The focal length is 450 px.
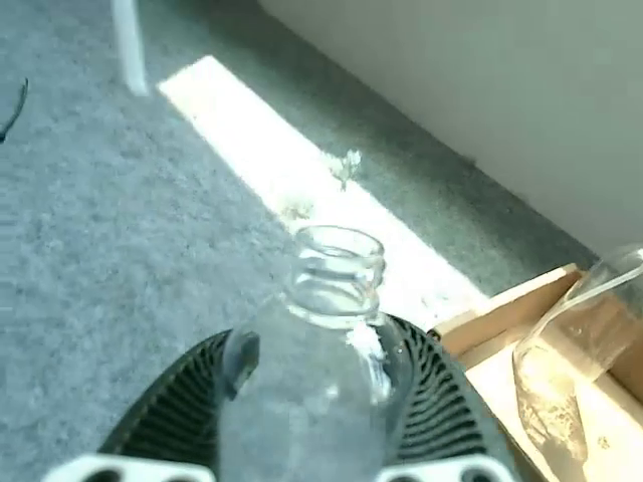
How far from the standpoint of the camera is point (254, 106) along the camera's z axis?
40.9 cm

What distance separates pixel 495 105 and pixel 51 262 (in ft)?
1.302

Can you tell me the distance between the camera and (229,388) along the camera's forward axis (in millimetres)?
99

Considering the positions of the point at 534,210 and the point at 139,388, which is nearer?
the point at 139,388

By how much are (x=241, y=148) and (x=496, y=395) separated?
9.73 inches

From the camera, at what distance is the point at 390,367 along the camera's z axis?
106 millimetres

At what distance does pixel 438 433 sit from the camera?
84mm

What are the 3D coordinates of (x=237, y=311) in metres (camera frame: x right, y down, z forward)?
(-0.049, 0.037, 0.235)

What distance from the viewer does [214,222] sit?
28.0 centimetres

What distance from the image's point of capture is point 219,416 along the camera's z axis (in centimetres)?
9.3

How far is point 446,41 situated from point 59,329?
1.400 ft

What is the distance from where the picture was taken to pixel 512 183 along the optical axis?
1.483 ft

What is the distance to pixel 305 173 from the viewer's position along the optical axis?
1.167ft

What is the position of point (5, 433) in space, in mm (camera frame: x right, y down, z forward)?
(-118, 69, 162)

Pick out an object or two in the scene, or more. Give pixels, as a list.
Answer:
- uncapped bottle (337, 290)

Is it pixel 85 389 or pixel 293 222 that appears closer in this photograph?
pixel 85 389

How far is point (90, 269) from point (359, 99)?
35.6cm

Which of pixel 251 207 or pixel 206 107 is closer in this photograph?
pixel 251 207
